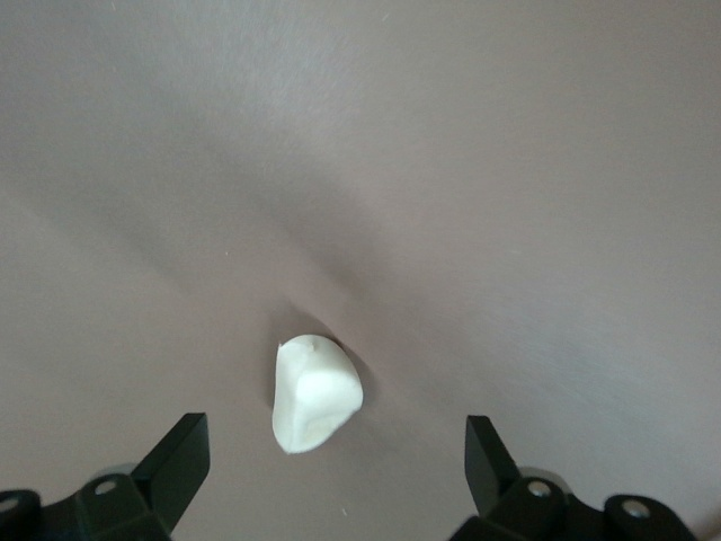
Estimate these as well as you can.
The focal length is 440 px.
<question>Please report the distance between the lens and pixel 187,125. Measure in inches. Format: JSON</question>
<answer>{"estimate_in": 9.0}</answer>
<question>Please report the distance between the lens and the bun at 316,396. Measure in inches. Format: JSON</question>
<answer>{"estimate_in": 9.2}</answer>
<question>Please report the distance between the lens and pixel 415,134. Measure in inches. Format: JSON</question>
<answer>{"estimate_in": 8.9}</answer>
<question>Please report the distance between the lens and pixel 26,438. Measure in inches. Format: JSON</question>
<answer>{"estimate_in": 10.5}</answer>
